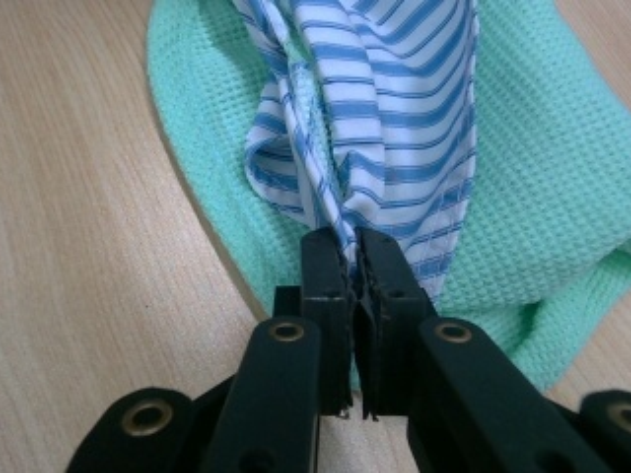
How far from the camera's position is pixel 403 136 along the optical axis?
0.120 m

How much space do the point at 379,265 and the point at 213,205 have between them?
5.2cm

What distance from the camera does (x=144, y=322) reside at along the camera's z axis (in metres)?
0.101

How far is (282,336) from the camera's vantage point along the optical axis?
0.069 metres

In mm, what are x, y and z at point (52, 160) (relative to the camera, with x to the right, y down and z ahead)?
(-68, -20, 109)

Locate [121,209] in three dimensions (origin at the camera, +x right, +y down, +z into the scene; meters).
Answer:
(-0.050, -0.007, 0.109)

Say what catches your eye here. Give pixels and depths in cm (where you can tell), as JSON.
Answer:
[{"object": "striped cloth", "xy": [385, 109]}, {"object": "green towel", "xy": [562, 178], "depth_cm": 12.5}]

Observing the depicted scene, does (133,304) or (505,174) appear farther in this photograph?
(505,174)

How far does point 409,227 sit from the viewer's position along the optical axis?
11.5 cm

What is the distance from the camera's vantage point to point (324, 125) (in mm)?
99

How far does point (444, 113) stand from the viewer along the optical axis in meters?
0.119

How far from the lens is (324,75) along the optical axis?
97 mm

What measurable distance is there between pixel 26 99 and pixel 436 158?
112 millimetres

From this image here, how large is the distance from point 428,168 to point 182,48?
0.268 ft

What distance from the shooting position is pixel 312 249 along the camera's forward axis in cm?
9.0

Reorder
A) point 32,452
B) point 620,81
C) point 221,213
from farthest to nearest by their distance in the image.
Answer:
point 620,81, point 221,213, point 32,452

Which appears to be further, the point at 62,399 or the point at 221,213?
the point at 221,213

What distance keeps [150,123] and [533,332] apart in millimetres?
126
